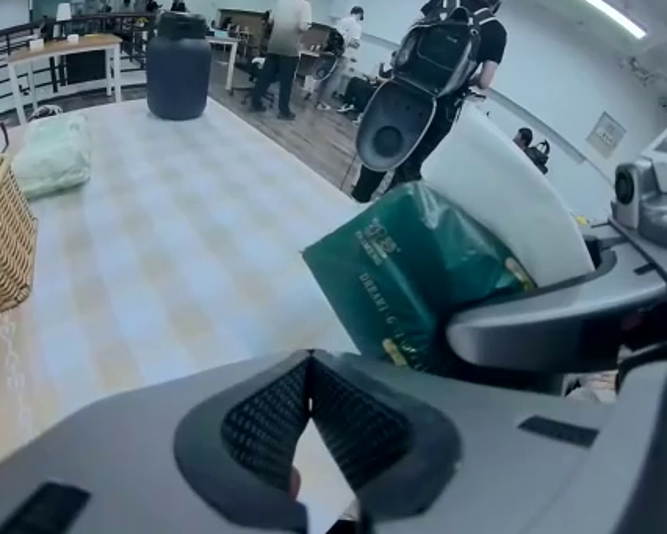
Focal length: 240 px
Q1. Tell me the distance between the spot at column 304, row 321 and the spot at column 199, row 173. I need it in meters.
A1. It comes to 0.261 meters.

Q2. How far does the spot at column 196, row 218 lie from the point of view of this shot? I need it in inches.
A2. The camera is 9.7 inches from the spot at column 196, row 218.

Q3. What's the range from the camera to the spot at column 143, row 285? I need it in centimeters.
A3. About 17.7 centimeters from the camera.

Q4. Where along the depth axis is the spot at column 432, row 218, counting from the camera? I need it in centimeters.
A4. Looks like 9.8 centimeters.

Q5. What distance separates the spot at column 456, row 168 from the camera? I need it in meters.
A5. I'd say 0.096 meters.

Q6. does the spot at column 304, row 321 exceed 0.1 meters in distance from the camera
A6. yes

